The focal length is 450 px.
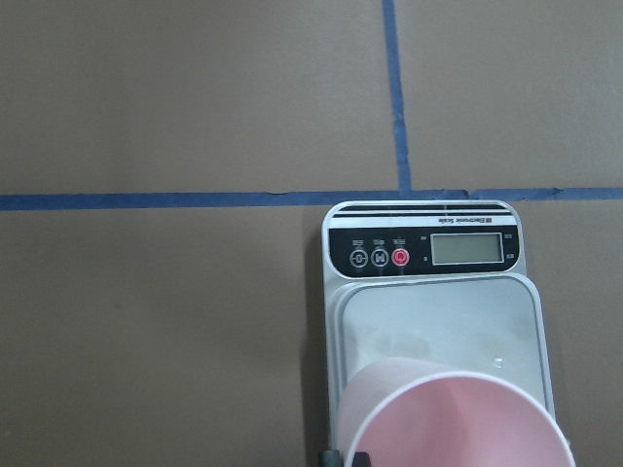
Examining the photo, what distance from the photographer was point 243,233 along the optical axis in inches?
12.04

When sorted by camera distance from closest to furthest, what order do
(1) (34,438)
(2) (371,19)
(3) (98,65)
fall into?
1. (1) (34,438)
2. (3) (98,65)
3. (2) (371,19)

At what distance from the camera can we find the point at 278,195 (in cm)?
31.4

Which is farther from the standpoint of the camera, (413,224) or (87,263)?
(413,224)

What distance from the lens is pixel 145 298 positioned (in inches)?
11.34

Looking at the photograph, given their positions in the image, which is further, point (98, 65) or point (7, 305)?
point (98, 65)

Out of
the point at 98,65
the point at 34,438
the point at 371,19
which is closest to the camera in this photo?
the point at 34,438

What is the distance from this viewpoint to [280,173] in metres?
0.32

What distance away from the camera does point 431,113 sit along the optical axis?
1.138ft

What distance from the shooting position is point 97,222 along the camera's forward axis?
28.8 centimetres

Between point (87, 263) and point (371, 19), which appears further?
point (371, 19)

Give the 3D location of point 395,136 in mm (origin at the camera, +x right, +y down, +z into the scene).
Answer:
(62, -74, 338)

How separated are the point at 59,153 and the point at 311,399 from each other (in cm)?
22.8

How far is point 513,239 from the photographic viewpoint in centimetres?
32.4

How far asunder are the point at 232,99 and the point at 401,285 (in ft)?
0.56

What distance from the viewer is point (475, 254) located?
31.7cm

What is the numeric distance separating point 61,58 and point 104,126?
0.05m

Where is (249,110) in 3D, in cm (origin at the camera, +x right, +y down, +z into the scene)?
(-4.4, -8.8, 31.8)

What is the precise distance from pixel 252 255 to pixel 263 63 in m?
0.14

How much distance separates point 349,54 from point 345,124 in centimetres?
5.4

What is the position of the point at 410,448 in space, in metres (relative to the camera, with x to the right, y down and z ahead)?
(0.054, 0.116, 0.247)

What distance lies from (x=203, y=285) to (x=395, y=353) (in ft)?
0.43

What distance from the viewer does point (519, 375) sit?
0.971 ft
